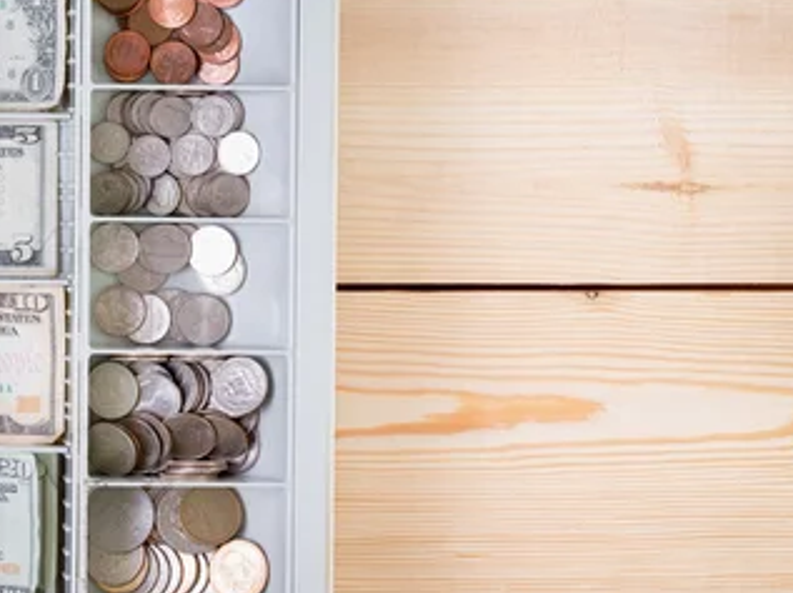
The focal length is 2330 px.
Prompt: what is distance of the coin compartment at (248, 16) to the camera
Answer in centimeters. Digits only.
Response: 97.7

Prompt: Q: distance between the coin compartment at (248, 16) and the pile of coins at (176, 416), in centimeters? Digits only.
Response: 17.0

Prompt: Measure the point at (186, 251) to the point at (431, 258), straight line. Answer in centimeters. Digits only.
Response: 10.8

